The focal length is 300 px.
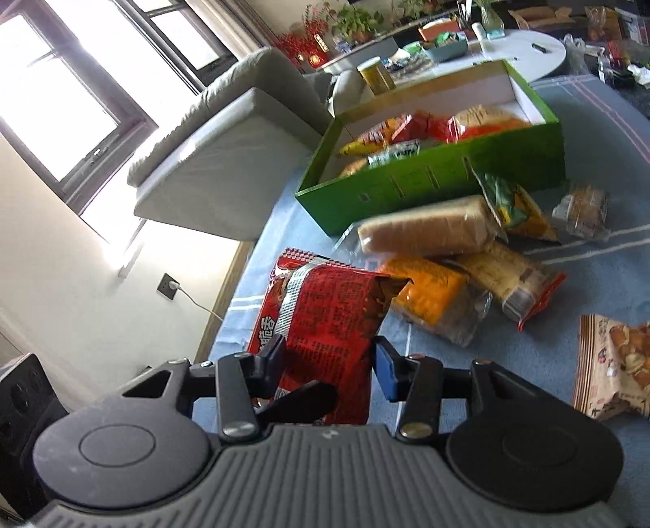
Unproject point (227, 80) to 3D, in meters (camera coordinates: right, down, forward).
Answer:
(-0.220, -0.415, 0.542)

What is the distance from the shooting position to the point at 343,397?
0.12 meters

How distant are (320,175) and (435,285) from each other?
220 mm

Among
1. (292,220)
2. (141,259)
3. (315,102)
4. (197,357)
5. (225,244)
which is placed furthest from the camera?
(225,244)

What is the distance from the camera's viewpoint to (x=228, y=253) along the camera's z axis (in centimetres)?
146.0

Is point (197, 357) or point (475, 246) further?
point (197, 357)

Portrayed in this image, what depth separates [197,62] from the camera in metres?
1.55

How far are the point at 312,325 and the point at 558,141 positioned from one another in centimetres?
23.9

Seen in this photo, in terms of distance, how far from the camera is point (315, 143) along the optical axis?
654 mm

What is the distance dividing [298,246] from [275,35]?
2467mm

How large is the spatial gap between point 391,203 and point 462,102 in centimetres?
21.8

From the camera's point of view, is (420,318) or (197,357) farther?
(197,357)

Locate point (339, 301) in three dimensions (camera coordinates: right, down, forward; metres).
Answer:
(0.005, 0.014, 0.134)

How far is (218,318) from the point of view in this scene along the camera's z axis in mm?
1279

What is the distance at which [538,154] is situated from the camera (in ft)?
0.64

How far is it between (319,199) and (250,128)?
0.32 m

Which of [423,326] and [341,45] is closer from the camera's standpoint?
[423,326]

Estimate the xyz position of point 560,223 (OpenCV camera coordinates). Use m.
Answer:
(0.169, -0.034, 0.170)

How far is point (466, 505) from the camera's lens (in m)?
0.03

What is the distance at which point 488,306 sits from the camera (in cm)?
19.3

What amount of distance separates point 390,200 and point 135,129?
4.646ft

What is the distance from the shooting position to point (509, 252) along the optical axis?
0.610 ft

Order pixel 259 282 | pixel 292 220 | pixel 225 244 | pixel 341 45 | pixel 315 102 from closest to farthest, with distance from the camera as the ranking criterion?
pixel 259 282
pixel 292 220
pixel 315 102
pixel 225 244
pixel 341 45
